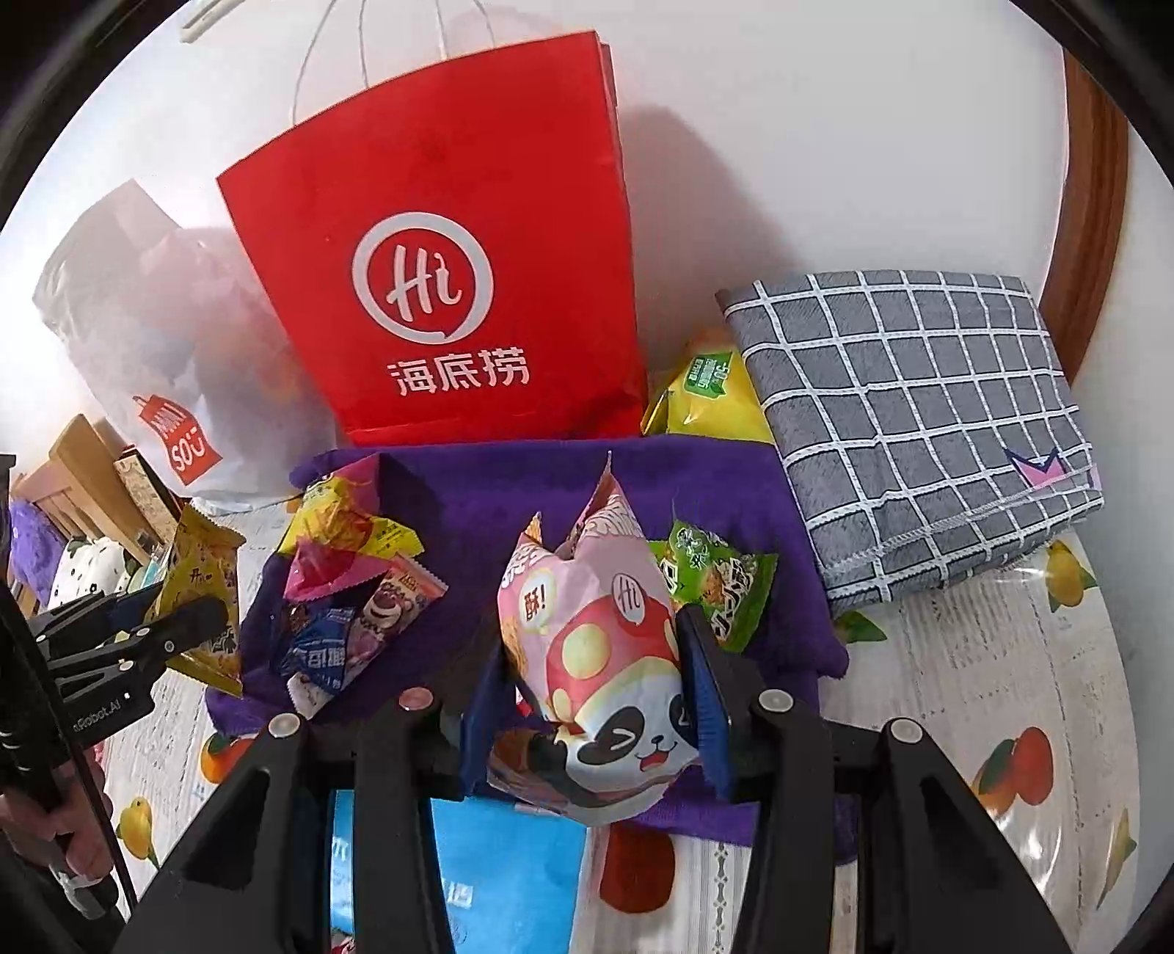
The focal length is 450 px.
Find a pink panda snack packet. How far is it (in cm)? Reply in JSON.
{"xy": [588, 637], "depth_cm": 8.9}
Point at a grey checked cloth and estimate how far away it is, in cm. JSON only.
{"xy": [935, 452], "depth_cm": 23.9}
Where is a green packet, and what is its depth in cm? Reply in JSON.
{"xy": [703, 571], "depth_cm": 20.3}
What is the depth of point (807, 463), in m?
0.236
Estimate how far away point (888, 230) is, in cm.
27.1
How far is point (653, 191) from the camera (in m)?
0.280
